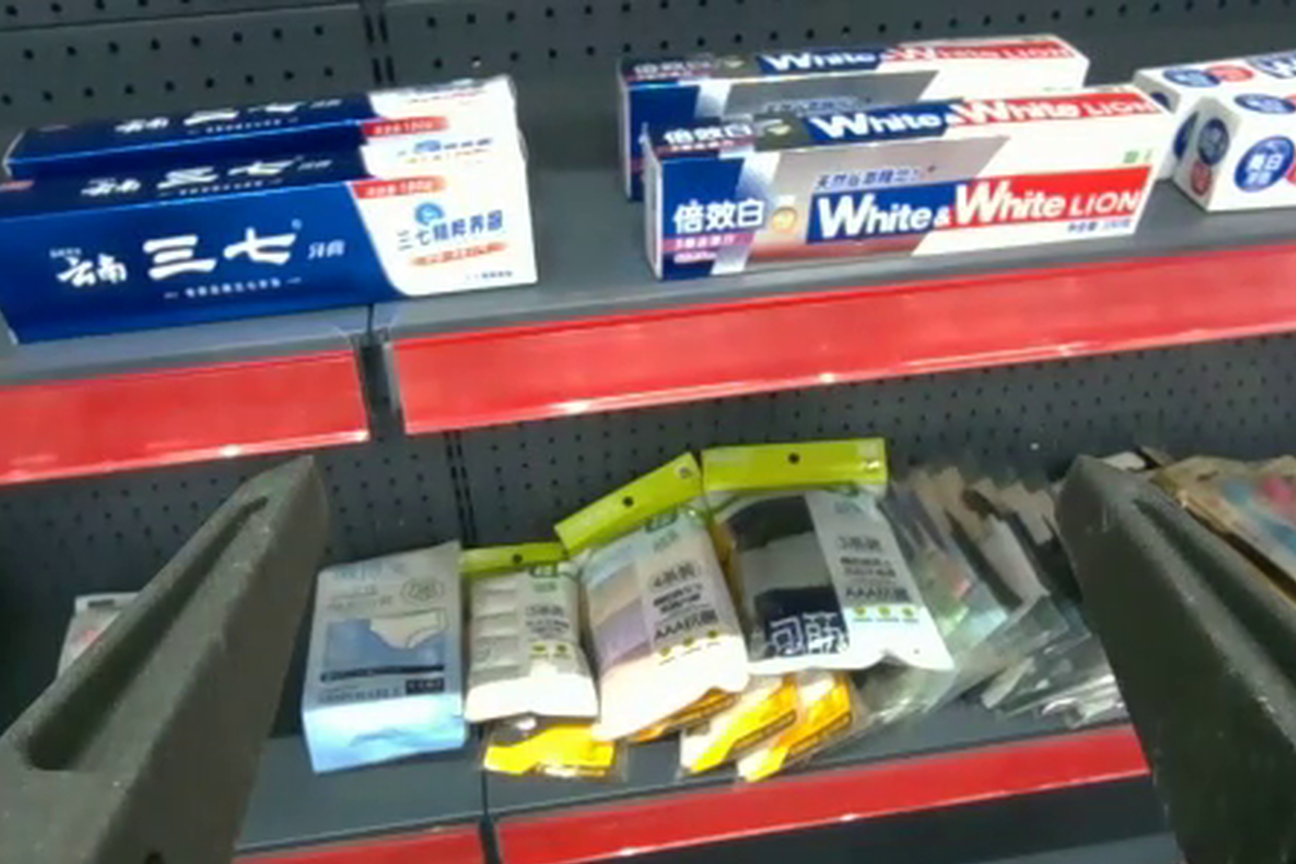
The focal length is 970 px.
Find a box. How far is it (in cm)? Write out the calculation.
Position in the image: (970, 173)
Edges: (645, 207), (1156, 155)
Size in the image = √((1156 − 645)² + (207 − 155)²) = 514 px
Actual size ≈ 22.9 cm
Depth = focal length × actual size ÷ size in the image = 970 × 22.9 ÷ 514 = 43.2 cm
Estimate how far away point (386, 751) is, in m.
0.737
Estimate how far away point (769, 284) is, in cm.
42.3
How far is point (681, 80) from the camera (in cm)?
45.9
